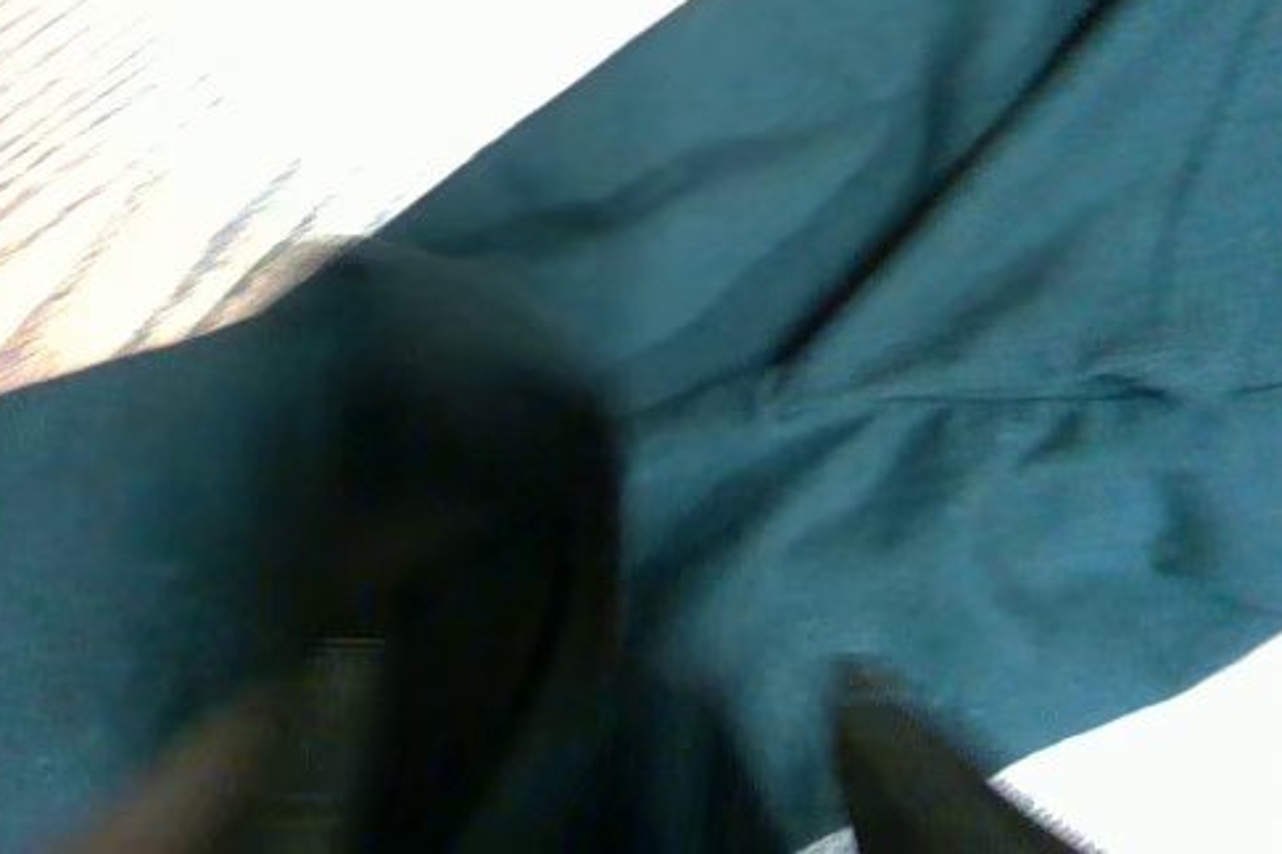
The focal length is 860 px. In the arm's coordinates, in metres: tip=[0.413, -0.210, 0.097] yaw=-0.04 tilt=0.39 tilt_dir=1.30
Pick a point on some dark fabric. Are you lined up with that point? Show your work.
Dark fabric: at (961, 243)
Where the gripper would land: (554, 499)
Gap right in the picture ≈ 0.089 m
Gap up in the picture ≈ 0.058 m
Picture right, in the arm's axes = (cos(yaw), sin(yaw)) = (cos(-0.04), sin(-0.04)) = (0.999, -0.040)
Picture up, in the arm's axes = (-sin(yaw), cos(yaw)) = (0.040, 0.999)
Move = gap right * picture right + gap up * picture up = 0.089 * (0.999, -0.040) + 0.058 * (0.040, 0.999) = (0.091, 0.054) m
Goal = tip + move = (0.413, -0.210) + (0.091, 0.054) = (0.504, -0.156) m
Distance to move = sqrt(0.091^2 + 0.054^2) = 0.106 m
Lined up (within 0.02 m)? 0.106 >= 0.02, so no
